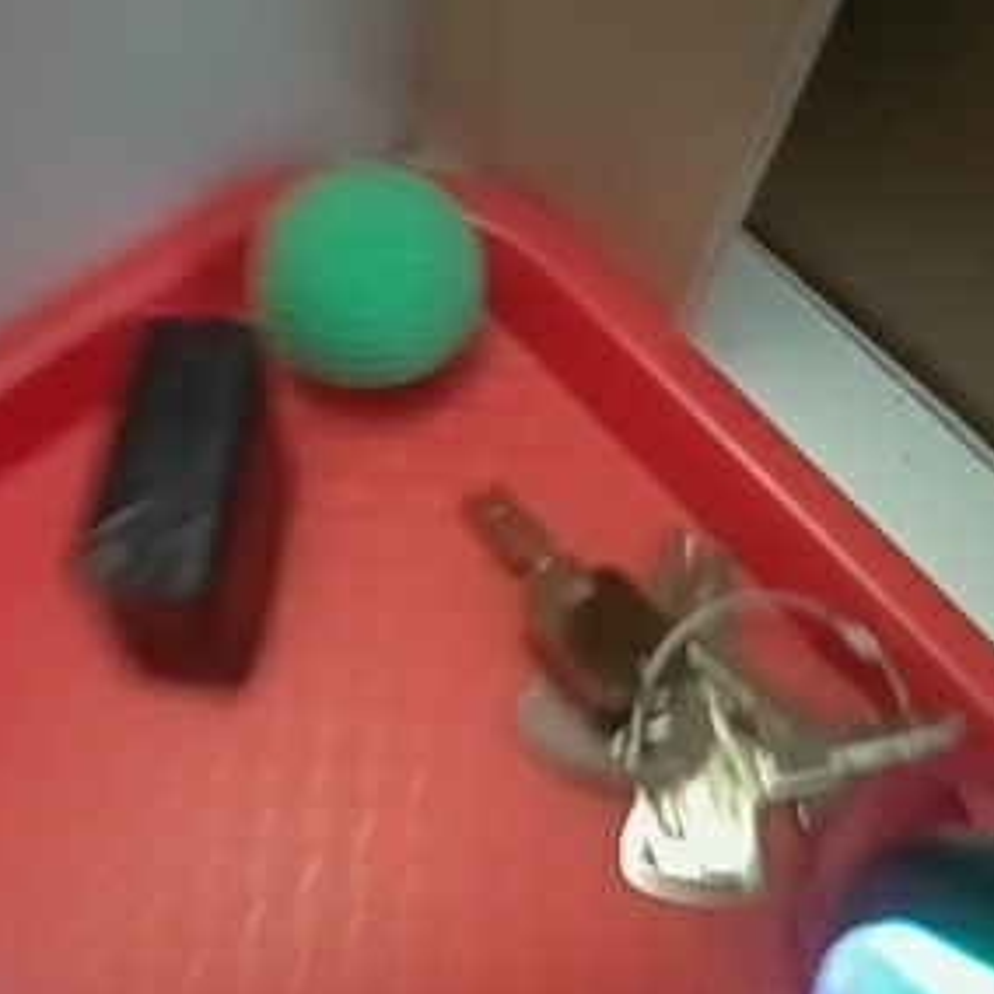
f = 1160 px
<question>gripper aperture needed for the green ball near (365, 253), in m? Use a full sentence.</question>
<answer>The green ball near (365, 253) measures 0.038 m across.</answer>
<question>Give the depth of the green ball near (365, 253) relative to the camera. In m, please. Use a full sentence.</question>
<answer>The distance from the camera to the green ball near (365, 253) is 0.188 m.</answer>
